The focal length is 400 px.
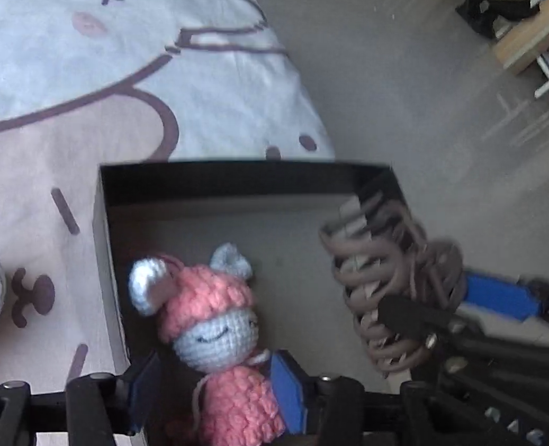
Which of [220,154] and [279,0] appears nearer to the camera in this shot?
[220,154]

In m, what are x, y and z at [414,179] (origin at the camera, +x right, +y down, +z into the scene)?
(0.259, -0.084, 0.698)

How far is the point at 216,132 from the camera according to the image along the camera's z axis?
308 mm

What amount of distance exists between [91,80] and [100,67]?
0.68 inches

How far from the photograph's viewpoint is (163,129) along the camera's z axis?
11.28 inches

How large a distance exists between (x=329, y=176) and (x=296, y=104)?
0.118 m

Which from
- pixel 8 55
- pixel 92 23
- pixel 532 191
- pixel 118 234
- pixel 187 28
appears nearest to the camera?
pixel 118 234

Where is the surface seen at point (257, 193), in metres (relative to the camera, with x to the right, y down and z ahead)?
(-0.012, -0.021, 0.281)

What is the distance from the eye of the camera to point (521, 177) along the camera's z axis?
3.248ft

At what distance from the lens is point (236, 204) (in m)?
0.278

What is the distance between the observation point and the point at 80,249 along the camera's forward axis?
0.220 meters

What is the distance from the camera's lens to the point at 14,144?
22.8 cm

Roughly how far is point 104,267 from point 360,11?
1.024 metres

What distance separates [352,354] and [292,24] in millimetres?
695

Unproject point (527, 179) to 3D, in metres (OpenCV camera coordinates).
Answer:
(0.765, -0.151, 1.014)

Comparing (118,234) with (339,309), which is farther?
(339,309)

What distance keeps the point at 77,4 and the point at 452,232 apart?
680 millimetres

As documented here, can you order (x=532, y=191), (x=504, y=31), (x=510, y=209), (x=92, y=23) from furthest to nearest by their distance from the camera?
(x=504, y=31), (x=532, y=191), (x=510, y=209), (x=92, y=23)

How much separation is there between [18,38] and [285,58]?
0.876 ft

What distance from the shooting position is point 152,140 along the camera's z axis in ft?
0.911

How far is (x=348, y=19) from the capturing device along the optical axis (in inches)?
34.97

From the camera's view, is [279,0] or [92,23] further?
[279,0]

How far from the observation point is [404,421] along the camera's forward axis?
0.082m
